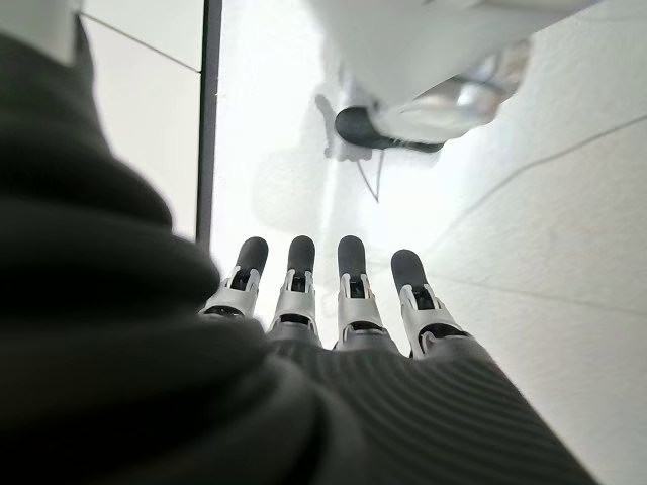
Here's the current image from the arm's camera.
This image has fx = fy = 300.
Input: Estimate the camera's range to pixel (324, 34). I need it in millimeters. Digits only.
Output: 506
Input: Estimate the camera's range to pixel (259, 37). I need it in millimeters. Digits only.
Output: 529
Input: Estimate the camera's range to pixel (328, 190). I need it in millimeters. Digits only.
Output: 555
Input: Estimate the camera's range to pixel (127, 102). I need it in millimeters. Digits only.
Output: 361
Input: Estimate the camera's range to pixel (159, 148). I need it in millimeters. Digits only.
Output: 420
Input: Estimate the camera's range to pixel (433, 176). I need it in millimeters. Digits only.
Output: 497
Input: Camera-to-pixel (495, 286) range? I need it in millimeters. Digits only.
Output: 502
